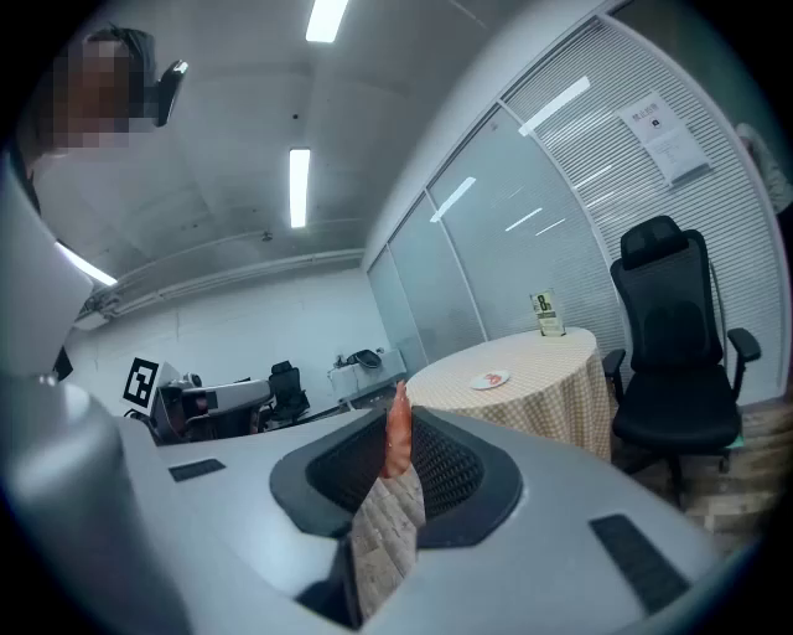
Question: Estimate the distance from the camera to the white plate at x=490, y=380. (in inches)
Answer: About 25.8 inches.

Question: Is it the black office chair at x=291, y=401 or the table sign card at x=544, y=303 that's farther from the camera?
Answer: The black office chair.

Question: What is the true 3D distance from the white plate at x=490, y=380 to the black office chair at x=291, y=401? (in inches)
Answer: About 108.3 inches.

